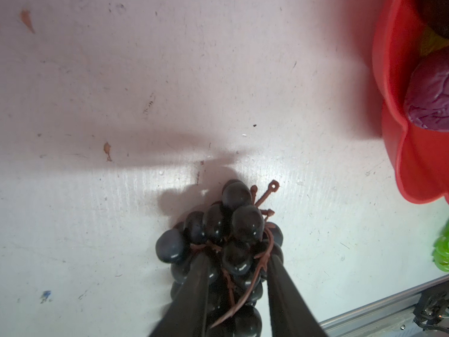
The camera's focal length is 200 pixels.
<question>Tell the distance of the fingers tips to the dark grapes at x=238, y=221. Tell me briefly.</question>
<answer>I estimate 21 mm.</answer>
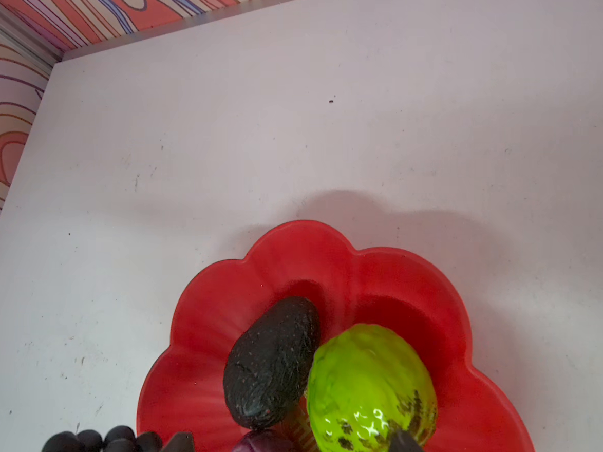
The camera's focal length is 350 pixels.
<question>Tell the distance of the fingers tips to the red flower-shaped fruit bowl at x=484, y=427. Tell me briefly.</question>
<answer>I estimate 138 mm.</answer>
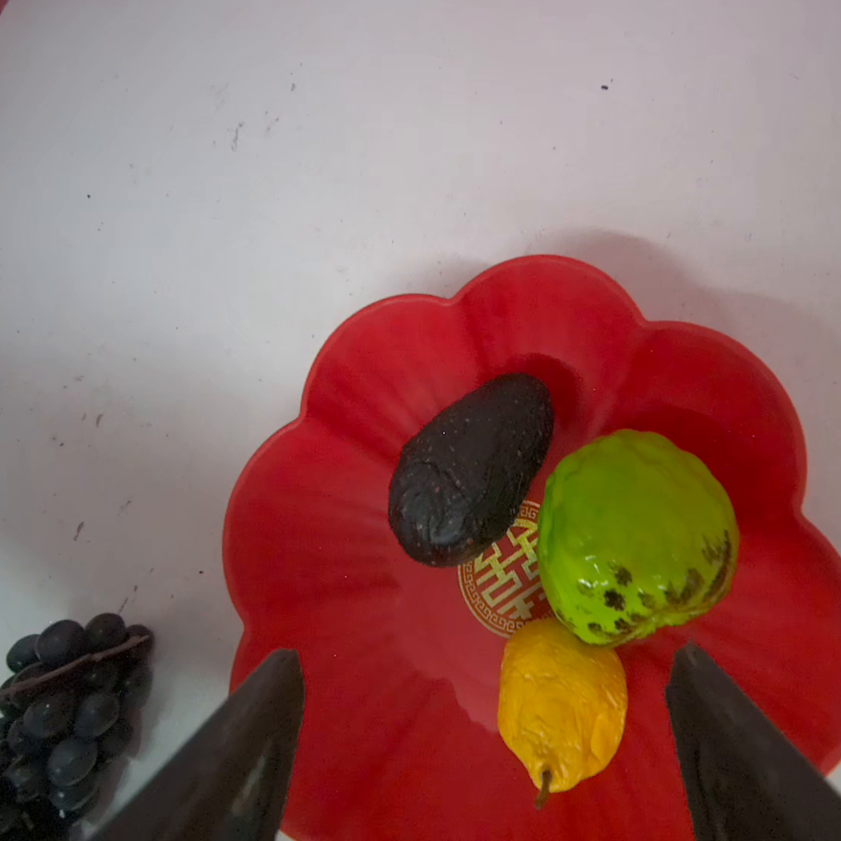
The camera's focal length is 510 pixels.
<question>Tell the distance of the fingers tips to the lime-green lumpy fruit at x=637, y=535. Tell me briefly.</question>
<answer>I estimate 92 mm.</answer>
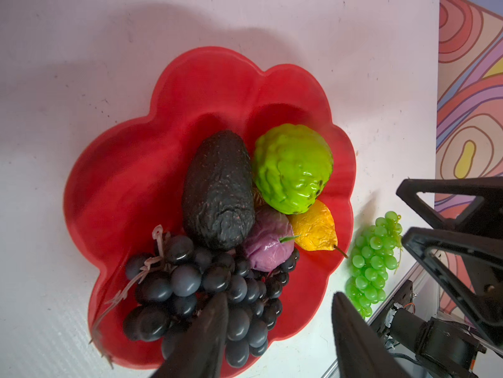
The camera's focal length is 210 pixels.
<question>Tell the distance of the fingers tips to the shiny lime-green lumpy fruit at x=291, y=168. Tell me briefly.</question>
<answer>I estimate 101 mm.</answer>
